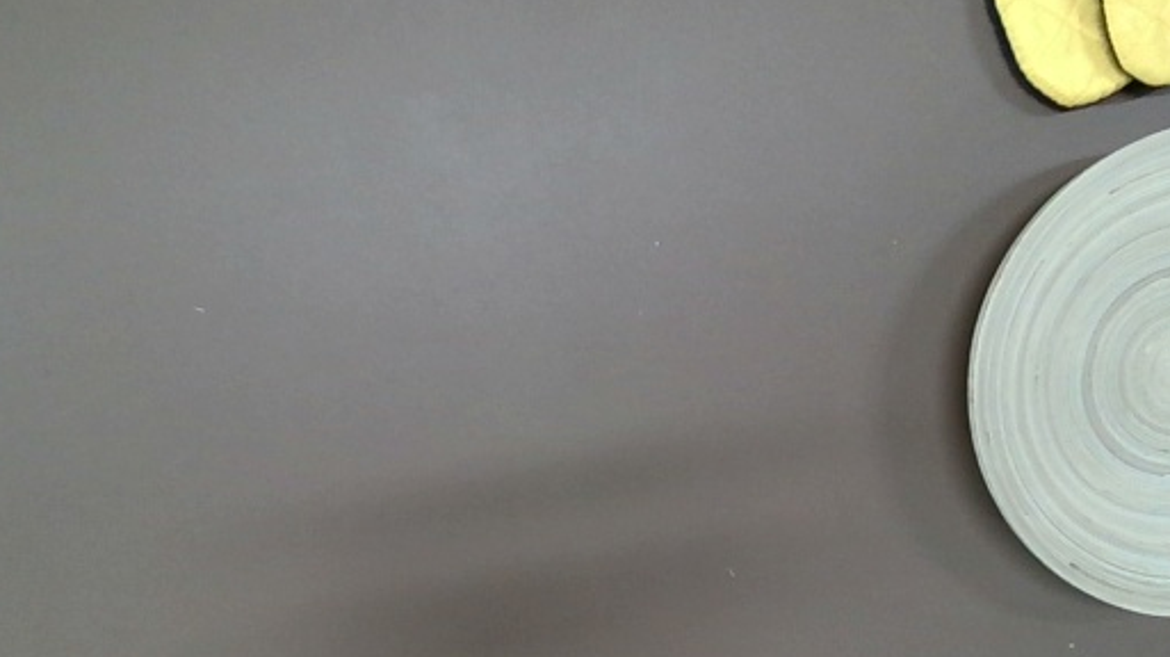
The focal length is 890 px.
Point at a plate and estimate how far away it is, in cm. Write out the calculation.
Position in the image: (1120, 343)
Opposite edges: (1119, 151), (1119, 605)
Span in pixels = 605 − 151 = 454 px
True span ≈ 27.9 cm
Depth = focal length × true span ÷ span in pixels = 890 × 27.9 ÷ 454 = 54.7 cm
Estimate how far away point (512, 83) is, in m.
0.52
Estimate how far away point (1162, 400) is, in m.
0.55
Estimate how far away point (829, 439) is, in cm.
55.4
